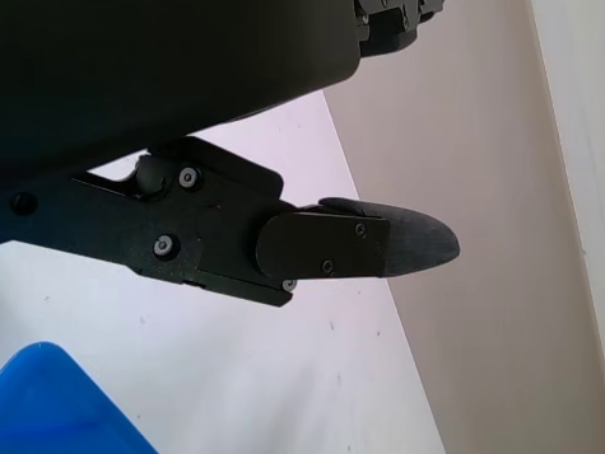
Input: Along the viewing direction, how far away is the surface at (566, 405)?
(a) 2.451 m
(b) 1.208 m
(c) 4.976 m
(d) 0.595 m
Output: d
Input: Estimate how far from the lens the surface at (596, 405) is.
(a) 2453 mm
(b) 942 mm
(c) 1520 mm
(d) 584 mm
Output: d
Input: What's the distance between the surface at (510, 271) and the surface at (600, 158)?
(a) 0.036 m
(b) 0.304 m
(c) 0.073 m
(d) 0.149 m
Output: d
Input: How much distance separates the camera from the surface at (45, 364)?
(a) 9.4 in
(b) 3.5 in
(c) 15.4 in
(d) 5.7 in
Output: d
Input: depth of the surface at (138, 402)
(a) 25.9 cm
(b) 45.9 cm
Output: a
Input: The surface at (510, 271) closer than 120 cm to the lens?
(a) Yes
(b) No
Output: a
